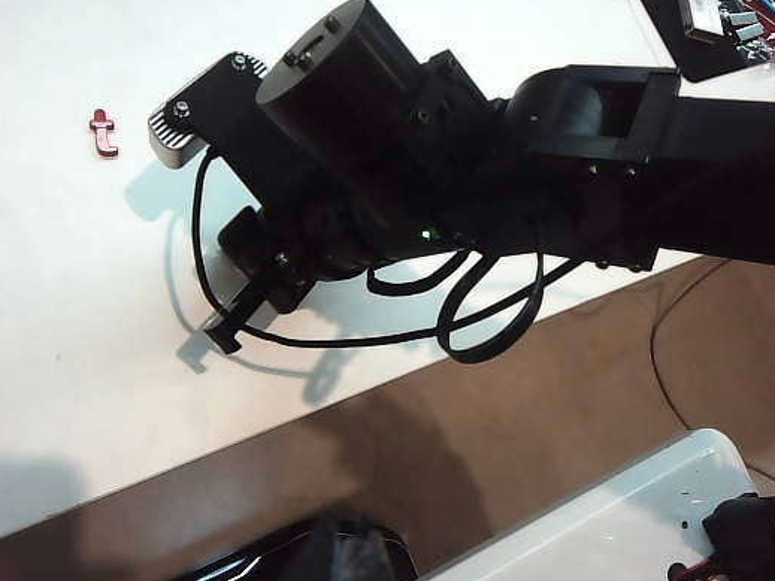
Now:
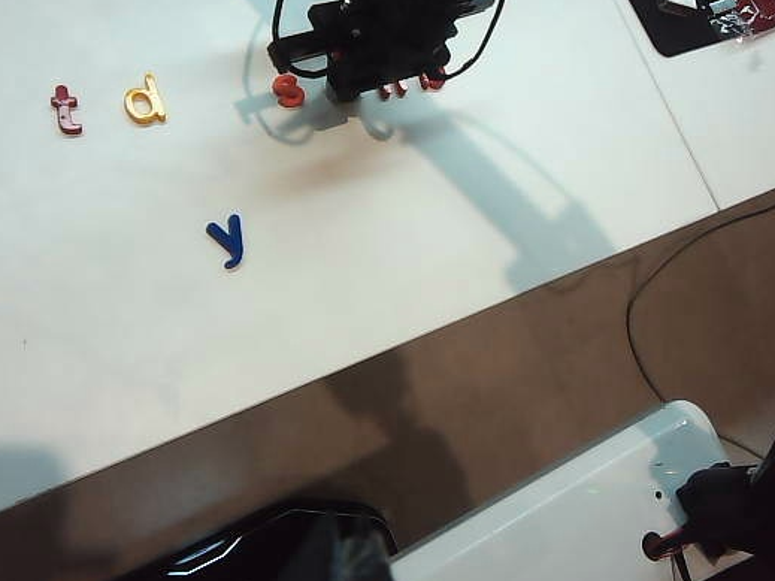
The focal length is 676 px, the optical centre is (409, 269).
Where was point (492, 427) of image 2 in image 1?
[512, 451]
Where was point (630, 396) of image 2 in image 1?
[654, 420]
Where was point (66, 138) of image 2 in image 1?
[102, 159]
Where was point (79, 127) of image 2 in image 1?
[116, 150]
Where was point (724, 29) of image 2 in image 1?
[751, 55]
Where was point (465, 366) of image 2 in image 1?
[486, 389]
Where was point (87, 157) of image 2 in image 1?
[122, 179]
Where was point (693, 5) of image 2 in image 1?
[720, 31]
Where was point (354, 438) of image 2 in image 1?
[374, 459]
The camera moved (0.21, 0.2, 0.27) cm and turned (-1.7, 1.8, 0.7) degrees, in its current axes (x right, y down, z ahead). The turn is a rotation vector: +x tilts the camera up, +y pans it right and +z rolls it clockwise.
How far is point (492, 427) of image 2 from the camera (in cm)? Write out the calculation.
Same point in image 1: (512, 451)
Lens distortion: small
Corrected for the turn = (512, 451) rotated by (1.7, -1.8, -0.7) degrees = (492, 428)
Shift in y = 428 − 427 = 1 px, too small to triangulate
Depth ≈ 130.7 cm
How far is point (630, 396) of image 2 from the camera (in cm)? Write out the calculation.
Same point in image 1: (654, 420)
Lens distortion: small
Corrected for the turn = (654, 420) rotated by (1.7, -1.8, -0.7) degrees = (631, 395)
Shift in x = 631 − 630 = 1 px, too small to triangulate
Depth ≈ 145.3 cm
